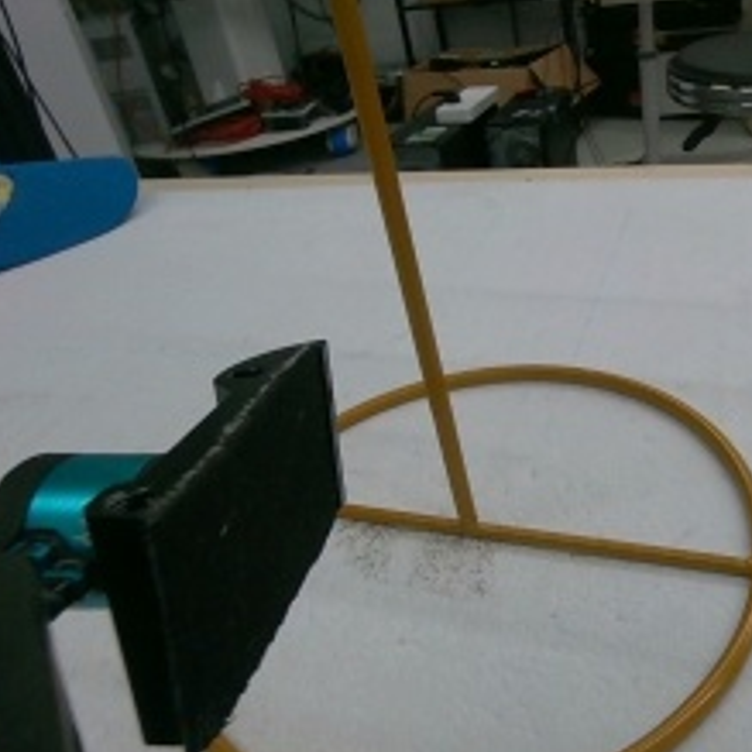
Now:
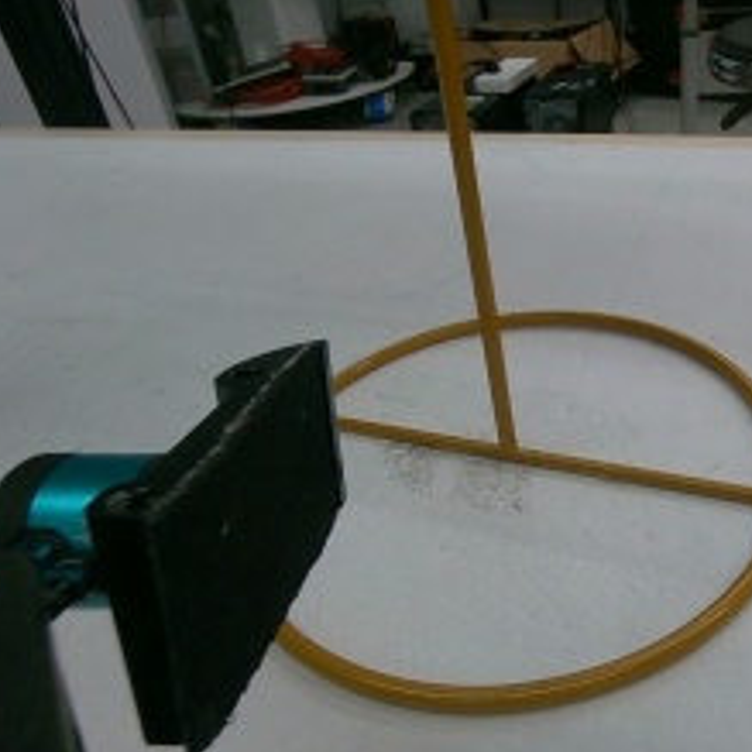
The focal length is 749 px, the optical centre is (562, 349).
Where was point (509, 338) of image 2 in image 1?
[466, 398]
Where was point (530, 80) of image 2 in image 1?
[492, 108]
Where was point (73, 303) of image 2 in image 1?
[8, 378]
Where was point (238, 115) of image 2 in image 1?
[199, 154]
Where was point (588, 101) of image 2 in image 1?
[550, 127]
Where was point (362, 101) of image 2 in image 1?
[324, 135]
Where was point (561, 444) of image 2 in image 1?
[524, 516]
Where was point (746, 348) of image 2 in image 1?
[715, 396]
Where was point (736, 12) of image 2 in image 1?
[693, 33]
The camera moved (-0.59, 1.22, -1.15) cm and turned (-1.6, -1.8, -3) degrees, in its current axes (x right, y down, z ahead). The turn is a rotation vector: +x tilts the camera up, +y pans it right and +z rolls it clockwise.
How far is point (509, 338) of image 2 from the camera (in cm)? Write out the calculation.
In image 1: (466, 398)
Lens distortion: small
Corrected for the turn = (466, 398) rotated by (1.6, 1.8, 3) degrees = (488, 372)
Shift in y = 372 - 338 = 34 px
Pixels from centre = 372 - 349 = 23 px
Depth = (focal length · move down - pixels from centre · move ahead) / shift = (749 · 1.22 - 23 · (-1.15)) / 34 = (913.78 - (-26.45)) / 34 = 940.23 / 34 = 27.7 cm
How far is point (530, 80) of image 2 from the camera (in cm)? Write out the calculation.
In image 1: (492, 108)
Lens distortion: small
Corrected for the turn = (492, 108) rotated by (1.6, 1.8, 3) degrees = (528, 83)
Shift in y = 83 - 80 = 3 px, too small to triangulate
Depth ≈ 183.9 cm
